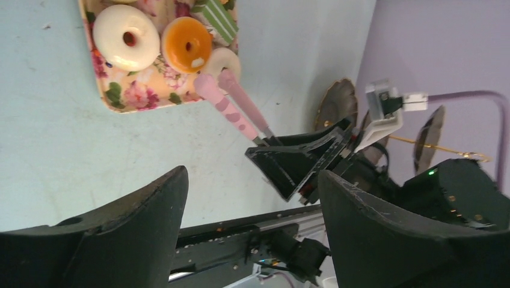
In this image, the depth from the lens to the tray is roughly 34.4 centimeters.
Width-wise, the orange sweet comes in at 6.4 centimeters.
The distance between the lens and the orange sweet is 32.8 centimeters.
